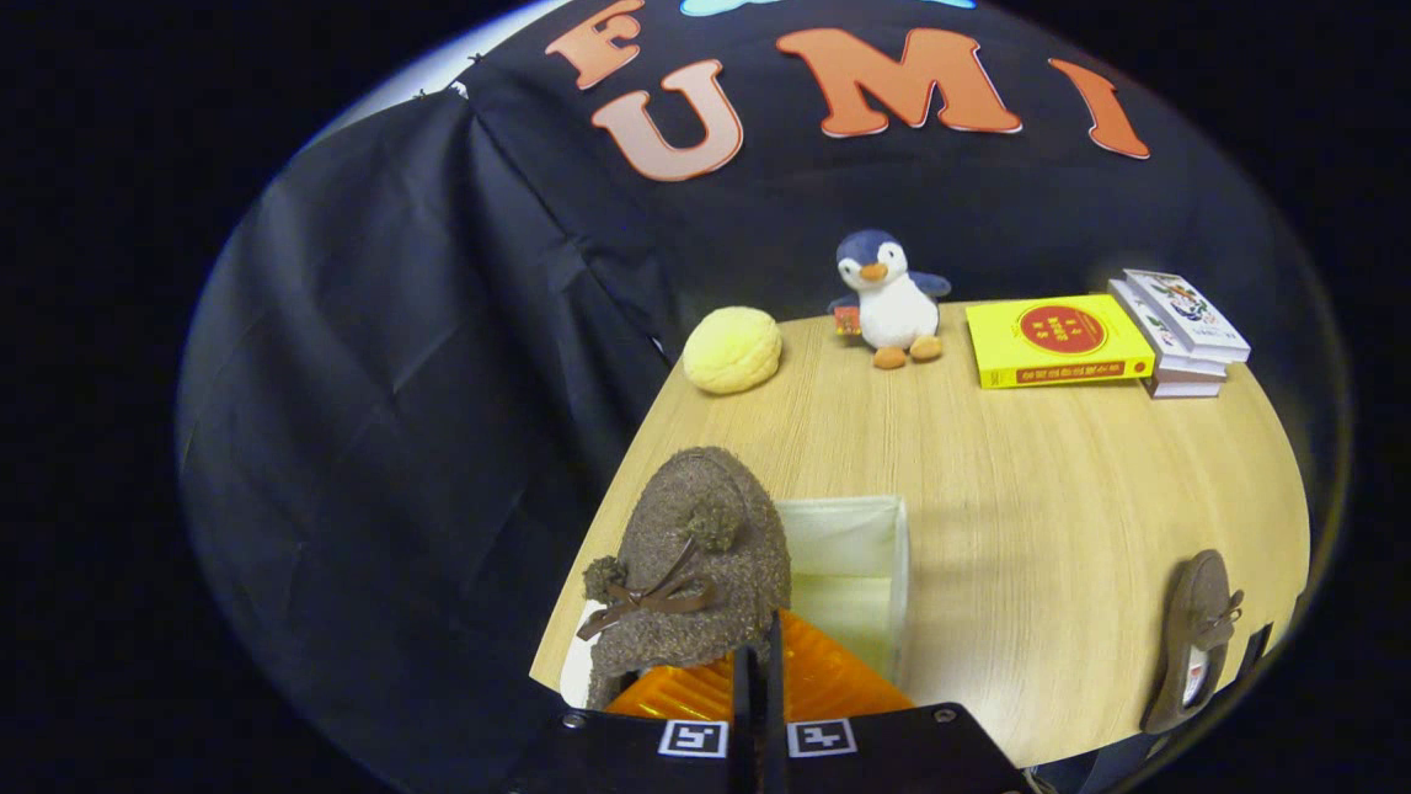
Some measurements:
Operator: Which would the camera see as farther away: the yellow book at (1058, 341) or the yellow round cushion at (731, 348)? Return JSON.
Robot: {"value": "yellow round cushion"}
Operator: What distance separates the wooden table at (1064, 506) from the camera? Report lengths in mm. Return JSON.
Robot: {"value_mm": 333}
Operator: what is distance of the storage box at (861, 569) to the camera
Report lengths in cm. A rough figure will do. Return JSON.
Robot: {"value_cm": 34}
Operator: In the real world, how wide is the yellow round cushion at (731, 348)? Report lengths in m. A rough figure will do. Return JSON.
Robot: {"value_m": 0.15}
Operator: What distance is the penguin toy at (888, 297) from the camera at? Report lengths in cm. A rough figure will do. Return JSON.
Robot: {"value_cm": 52}
